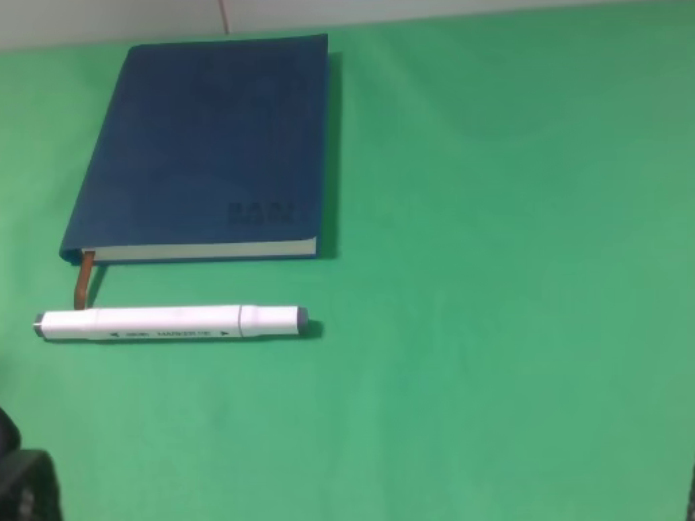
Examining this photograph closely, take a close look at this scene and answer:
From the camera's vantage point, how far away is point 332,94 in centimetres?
60.8

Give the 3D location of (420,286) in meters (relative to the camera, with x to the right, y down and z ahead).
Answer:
(0.042, 0.015, 0.472)

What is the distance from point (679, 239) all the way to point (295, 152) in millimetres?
244

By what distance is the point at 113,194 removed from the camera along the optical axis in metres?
0.522

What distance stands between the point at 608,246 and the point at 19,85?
460 mm

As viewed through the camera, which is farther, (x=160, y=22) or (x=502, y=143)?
(x=160, y=22)

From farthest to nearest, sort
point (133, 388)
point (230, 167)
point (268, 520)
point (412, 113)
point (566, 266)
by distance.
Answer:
1. point (412, 113)
2. point (230, 167)
3. point (566, 266)
4. point (133, 388)
5. point (268, 520)

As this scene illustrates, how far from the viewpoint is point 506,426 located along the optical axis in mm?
405

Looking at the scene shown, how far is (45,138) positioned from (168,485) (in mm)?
311

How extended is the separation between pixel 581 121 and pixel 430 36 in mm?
152

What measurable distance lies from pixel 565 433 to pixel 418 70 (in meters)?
0.323

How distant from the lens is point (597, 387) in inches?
16.44

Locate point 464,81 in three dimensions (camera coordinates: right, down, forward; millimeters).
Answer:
(87, -134, 608)

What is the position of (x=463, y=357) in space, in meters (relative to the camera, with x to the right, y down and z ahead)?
(0.062, 0.052, 0.435)

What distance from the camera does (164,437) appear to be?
16.30 inches

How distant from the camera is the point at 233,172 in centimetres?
52.7

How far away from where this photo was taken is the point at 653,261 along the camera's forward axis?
1.553ft

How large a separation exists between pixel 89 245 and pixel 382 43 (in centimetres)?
29.2

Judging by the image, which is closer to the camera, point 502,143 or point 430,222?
point 430,222

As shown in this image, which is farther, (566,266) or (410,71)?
(410,71)

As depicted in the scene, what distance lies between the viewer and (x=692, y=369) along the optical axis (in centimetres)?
42.1

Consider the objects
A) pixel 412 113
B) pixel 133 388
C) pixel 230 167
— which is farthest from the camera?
pixel 412 113

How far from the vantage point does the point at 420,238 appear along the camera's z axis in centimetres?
49.9
